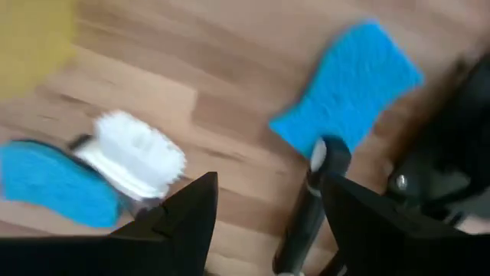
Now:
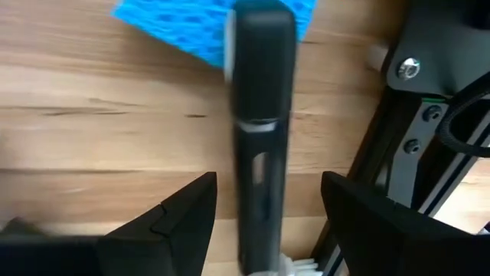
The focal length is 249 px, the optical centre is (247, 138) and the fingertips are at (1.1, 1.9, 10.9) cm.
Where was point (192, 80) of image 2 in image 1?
[286, 156]
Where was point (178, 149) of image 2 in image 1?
[264, 188]
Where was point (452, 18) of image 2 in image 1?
[429, 164]
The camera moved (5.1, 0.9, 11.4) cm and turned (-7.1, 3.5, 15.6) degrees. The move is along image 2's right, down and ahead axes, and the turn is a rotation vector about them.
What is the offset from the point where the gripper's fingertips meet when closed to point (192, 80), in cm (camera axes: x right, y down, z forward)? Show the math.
Match in image 1: (286, 156)
Lens distortion: small
With the camera's turn undone = (286, 156) rotated by (7.1, -3.5, -15.6) degrees = (270, 116)
Disparity in x = 270 − 192 = 78 px
Pixels from centre = 270 − 247 = 23 px
Depth = (focal length × move right − pixels from centre × move ahead) ÷ disparity = (249 × 5.1 − 23 × 11.4) ÷ 78 = (1269.9 − 262.2) ÷ 78 = 1007.7 ÷ 78 = 12.9 cm
Right of the camera = (x − centre x) × depth ÷ focal length = (192 − 247) × 12.9 ÷ 249 = -2.8 cm
Down from the camera = (y − centre y) × depth ÷ focal length = (80 − 138) × 12.9 ÷ 249 = -3.0 cm
From the fingertips = (right, down, depth) − fingertips = (-2.8, -3.0, 12.9) − (1.1, 1.9, 10.9) = (-3.9, -4.9, 2.0) cm
Between the fingers? no
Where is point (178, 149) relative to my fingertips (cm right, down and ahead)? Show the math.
Match in image 1: (264, 188)
Lens distortion: small
With the camera's turn undone = (264, 188) rotated by (7.1, -3.5, -15.6) degrees = (257, 153)
Disparity in x = 257 − 178 = 79 px
Pixels from centre = 257 − 247 = 10 px
Depth = (focal length × move right − pixels from centre × move ahead) ÷ disparity = (249 × 5.1 − 10 × 11.4) ÷ 79 = (1269.9 − 114) ÷ 79 = 1155.9 ÷ 79 = 14.6 cm
Right of the camera = (x − centre x) × depth ÷ focal length = (178 − 247) × 14.6 ÷ 249 = -4.0 cm
Down from the camera = (y − centre y) × depth ÷ focal length = (149 − 138) × 14.6 ÷ 249 = 0.6 cm
From the fingertips = (right, down, depth) − fingertips = (-4.0, 0.6, 14.6) − (1.1, 1.9, 10.9) = (-5.1, -1.3, 3.7) cm
Between the fingers? no
